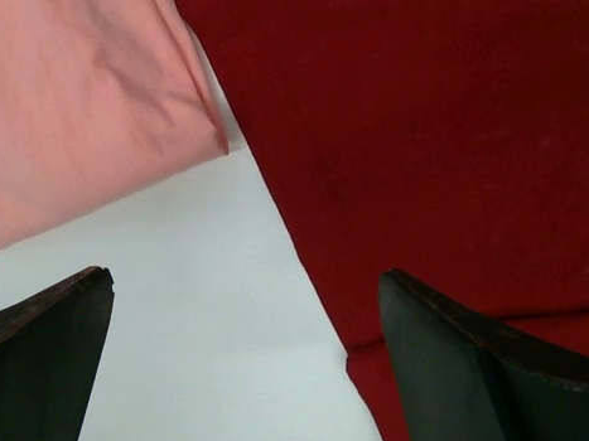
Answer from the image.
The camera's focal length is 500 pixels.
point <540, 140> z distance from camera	21.2 cm.
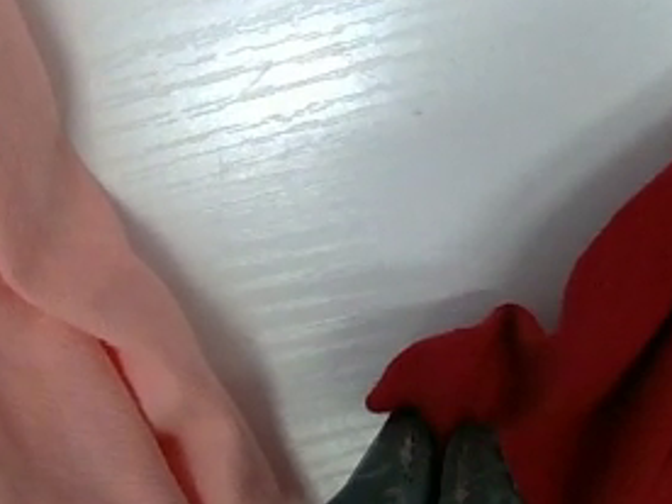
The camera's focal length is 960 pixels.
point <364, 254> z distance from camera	15.7 cm.
